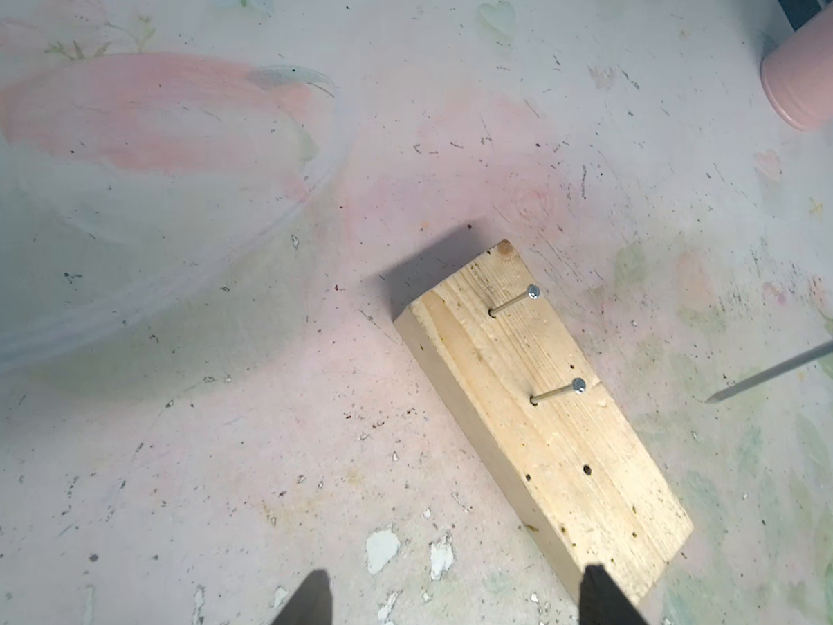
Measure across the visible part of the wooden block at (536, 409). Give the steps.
Actual size ≈ 19.8 cm
Edge pixels: (450, 276), (651, 585)
Size in pixels = √((651 − 450)² + (585 − 276)²) = 369 px
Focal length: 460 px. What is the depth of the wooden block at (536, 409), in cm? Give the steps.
Distance = focal length × actual size ÷ size in pixels = 460 × 19.8 ÷ 369 = 24.7 cm
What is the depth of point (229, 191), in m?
0.274
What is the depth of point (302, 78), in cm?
30.8
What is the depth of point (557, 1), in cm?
41.2
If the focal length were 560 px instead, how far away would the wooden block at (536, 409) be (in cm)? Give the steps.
Distance = focal length × actual size ÷ size in pixels = 560 × 19.8 ÷ 369 = 30.0 cm
